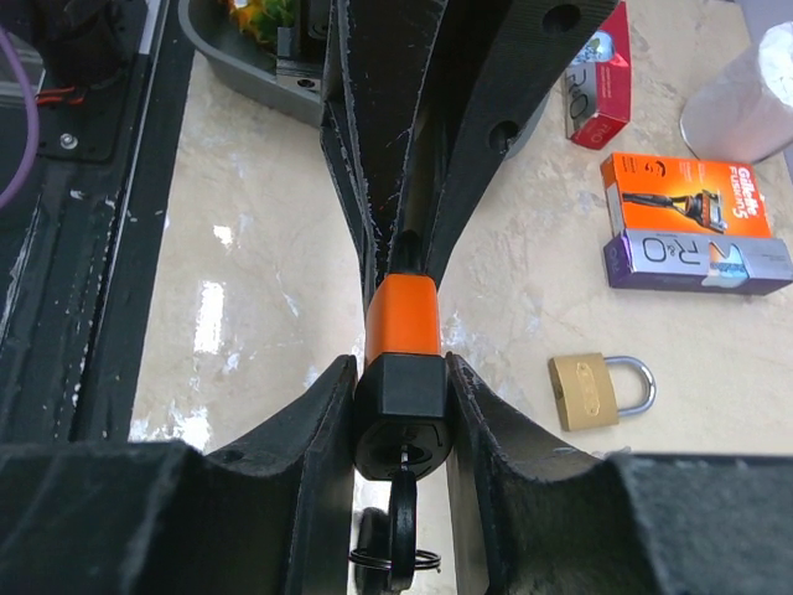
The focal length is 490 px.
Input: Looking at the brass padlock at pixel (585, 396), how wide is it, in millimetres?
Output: 64 mm
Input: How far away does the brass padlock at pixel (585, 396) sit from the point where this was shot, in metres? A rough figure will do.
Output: 0.44 m
